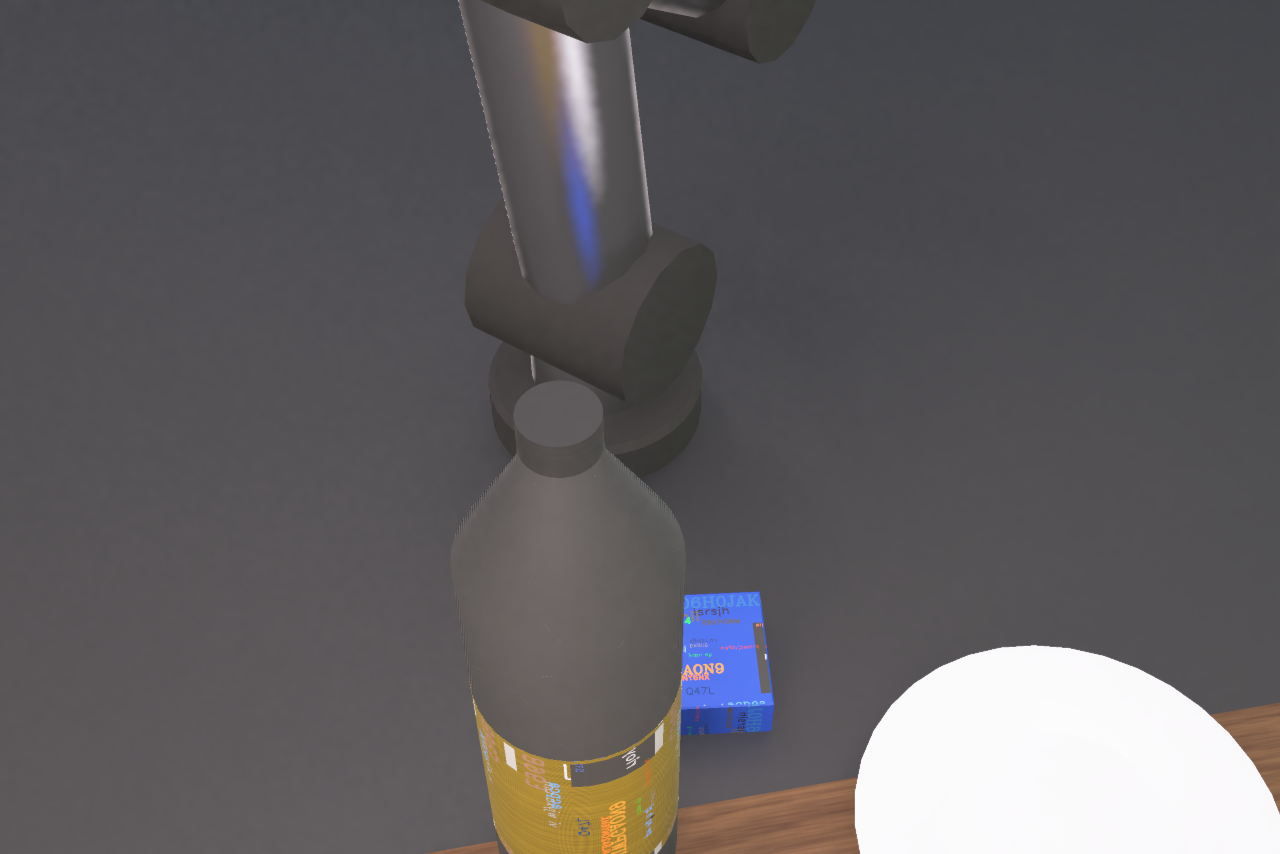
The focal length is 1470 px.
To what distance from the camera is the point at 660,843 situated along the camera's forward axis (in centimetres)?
67.4

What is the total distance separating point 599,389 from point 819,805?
10.37 inches

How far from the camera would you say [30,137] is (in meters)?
1.099

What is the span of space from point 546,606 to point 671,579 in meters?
0.050

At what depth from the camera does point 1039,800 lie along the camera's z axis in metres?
0.733

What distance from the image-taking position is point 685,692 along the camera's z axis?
749 mm

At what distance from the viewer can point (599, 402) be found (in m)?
0.496

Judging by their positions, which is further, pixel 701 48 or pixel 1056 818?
pixel 701 48

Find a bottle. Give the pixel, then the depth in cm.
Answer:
(573, 638), 52.0 cm

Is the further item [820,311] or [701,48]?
[701,48]

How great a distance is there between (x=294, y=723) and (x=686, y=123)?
0.554 meters

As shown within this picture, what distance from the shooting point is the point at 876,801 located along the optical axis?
0.722 meters

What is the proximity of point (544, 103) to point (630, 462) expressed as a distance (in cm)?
25.4

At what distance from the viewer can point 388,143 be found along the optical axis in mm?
1092

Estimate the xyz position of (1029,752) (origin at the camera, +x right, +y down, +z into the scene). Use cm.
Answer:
(19.8, 16.6, 75.0)

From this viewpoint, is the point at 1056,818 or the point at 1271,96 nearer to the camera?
the point at 1056,818

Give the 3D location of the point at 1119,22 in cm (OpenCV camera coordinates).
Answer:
(38.8, -32.7, 119.2)

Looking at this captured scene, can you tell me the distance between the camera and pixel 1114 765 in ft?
2.445
